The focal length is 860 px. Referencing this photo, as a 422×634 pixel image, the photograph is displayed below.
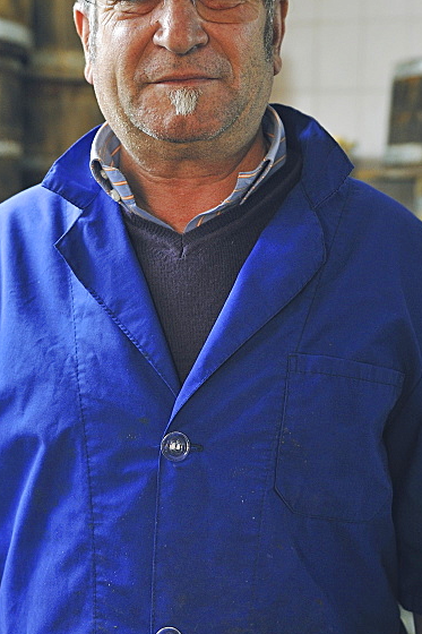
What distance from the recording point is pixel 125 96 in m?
1.18

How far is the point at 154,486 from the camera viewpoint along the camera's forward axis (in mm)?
1063

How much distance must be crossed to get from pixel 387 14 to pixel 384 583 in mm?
3076

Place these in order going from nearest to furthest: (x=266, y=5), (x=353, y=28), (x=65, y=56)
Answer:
(x=266, y=5)
(x=65, y=56)
(x=353, y=28)

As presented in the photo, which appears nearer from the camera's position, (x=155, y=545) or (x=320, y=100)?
(x=155, y=545)

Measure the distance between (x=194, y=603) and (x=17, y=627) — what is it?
27 cm

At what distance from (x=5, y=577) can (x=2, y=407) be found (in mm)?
236

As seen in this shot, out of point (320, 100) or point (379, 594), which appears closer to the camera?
point (379, 594)

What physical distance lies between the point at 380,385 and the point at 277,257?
210 mm

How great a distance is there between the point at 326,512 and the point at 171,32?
2.16 ft

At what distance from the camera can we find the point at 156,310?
1.15 meters

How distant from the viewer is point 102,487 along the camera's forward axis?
1.09 metres

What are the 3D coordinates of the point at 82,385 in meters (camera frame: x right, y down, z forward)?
(-0.17, 0.09, 1.11)

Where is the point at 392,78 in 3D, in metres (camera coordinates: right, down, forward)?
(0.72, -0.95, 3.44)

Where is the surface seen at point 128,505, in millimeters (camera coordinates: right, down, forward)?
(-103, 234, 1073)

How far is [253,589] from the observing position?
1.06 m

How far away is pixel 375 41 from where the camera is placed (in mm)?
3719

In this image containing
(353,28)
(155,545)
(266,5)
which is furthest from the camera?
(353,28)

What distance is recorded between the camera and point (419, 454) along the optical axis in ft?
3.75

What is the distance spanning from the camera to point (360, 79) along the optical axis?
148 inches

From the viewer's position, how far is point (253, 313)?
3.58 ft

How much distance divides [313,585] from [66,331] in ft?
1.49
